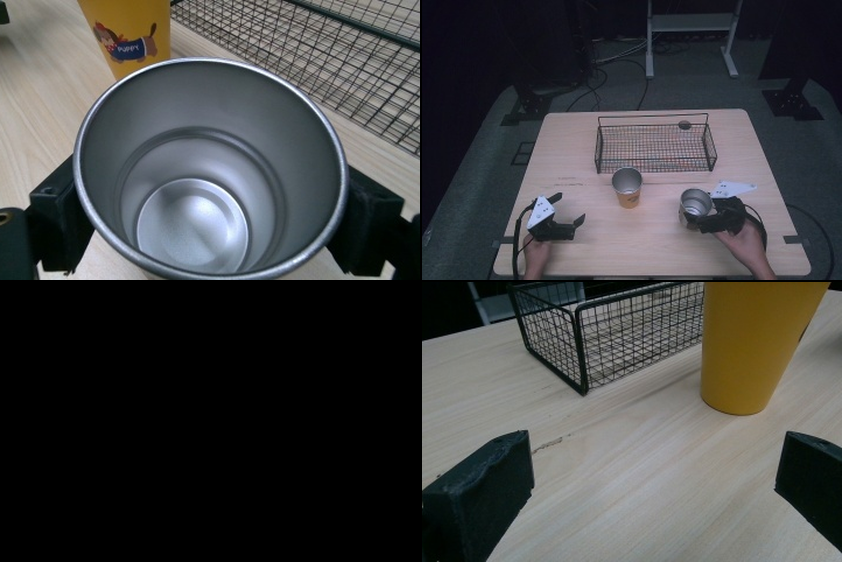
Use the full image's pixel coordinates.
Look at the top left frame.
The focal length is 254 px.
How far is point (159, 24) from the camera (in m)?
0.207
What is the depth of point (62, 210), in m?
0.065
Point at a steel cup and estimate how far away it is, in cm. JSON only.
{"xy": [208, 175], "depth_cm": 12.6}
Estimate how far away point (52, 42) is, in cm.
33.6
